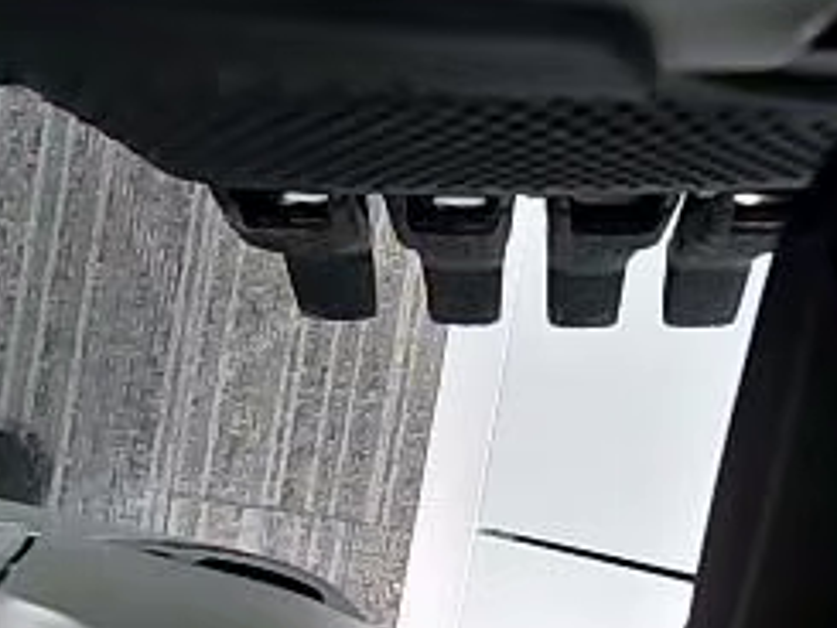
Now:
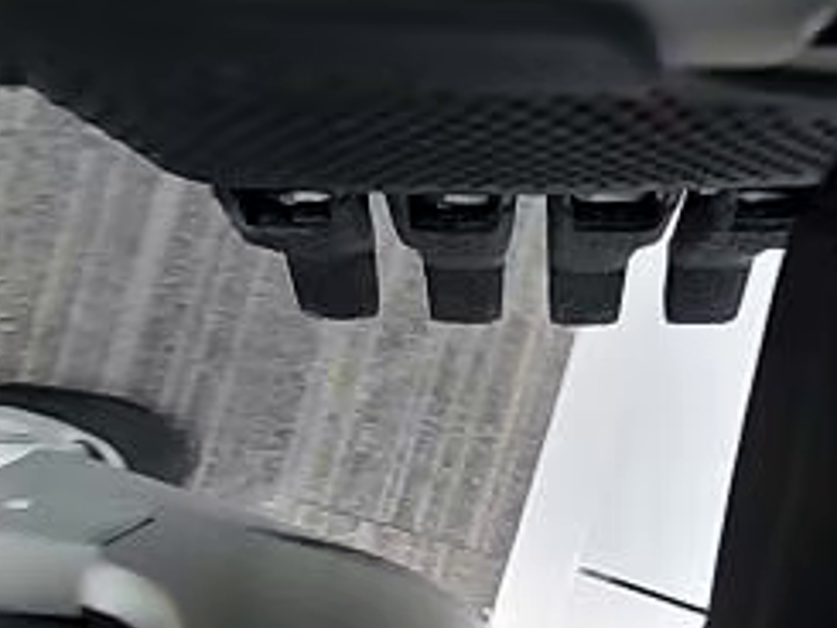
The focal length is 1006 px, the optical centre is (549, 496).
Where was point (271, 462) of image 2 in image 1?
[136, 457]
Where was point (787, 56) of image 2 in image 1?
on the gripper
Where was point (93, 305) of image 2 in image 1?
out of view
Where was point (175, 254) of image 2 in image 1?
out of view
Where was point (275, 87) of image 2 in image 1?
on the gripper
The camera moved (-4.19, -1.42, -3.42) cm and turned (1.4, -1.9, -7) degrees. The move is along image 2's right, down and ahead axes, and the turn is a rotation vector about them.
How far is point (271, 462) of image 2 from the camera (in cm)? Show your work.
In image 1: (136, 457)
Lens distortion: small
Corrected for the turn = (136, 457) rotated by (-1.4, 1.9, 7) degrees = (181, 435)
Disparity in x = 181 - 271 = -90 px
Pixels from centre = 181 - 549 = -368 px
Depth = (focal length * move right - pixels from centre * move ahead) / disparity = (1006 * (-4.19) - (-368) * (-3.42)) / (-90) = (-4215.14 - 1258.56) / (-90) = -5473.7 / (-90) = 60.8 cm
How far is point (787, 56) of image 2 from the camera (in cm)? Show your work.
In image 1: it moves with the camera, so can't triangulate
Estimated depth: about 6.1 cm
